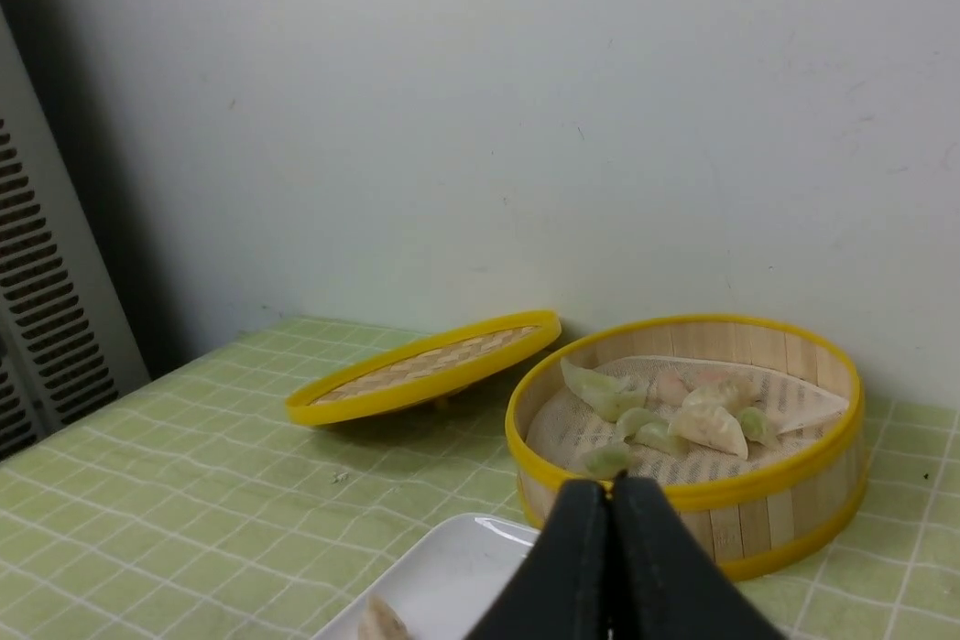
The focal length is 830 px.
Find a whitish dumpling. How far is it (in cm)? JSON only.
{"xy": [703, 423], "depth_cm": 59.9}
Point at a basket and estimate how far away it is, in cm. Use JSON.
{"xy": [765, 508], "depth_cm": 50.4}
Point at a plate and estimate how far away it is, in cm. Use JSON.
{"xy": [442, 583], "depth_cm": 55.9}
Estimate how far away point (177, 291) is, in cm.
123.5
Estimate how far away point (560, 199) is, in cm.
78.3
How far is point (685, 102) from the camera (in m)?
0.674
